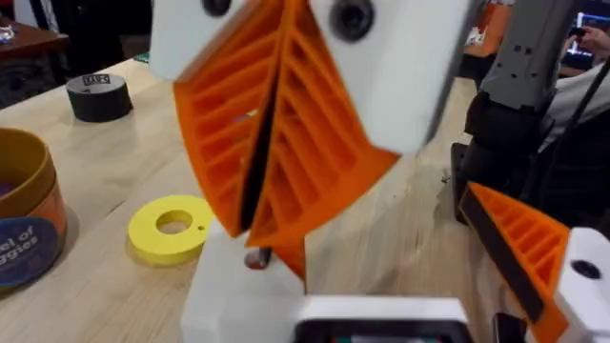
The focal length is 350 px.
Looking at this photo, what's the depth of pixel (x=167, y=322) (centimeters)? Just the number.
29.2

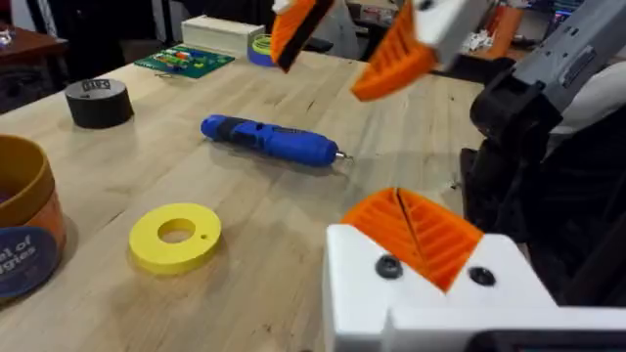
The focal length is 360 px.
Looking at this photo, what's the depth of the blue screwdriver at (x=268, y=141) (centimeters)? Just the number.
49.9

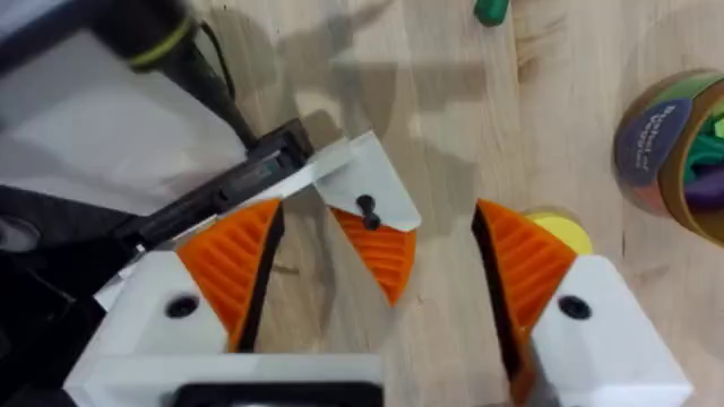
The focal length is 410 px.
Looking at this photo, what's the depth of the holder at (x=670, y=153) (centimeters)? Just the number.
30.2

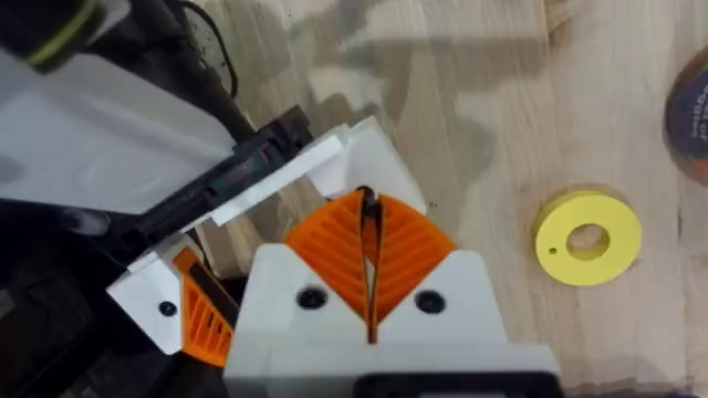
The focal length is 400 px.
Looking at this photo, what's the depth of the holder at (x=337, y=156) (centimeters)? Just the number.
18.6

